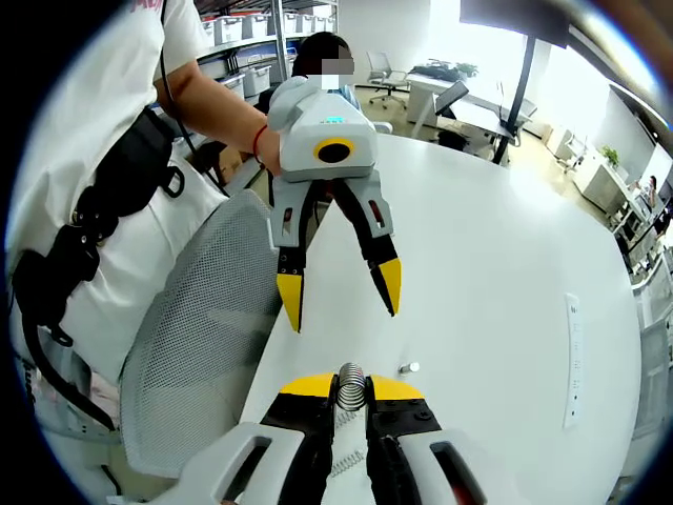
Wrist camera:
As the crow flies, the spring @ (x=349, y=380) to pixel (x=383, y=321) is 8.7 inches.
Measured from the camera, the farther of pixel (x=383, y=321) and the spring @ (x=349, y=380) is pixel (x=383, y=321).
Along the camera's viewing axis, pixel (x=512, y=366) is 10.4 inches out.
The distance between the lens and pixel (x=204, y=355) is 9.8 inches.
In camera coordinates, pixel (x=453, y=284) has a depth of 13.5 inches.
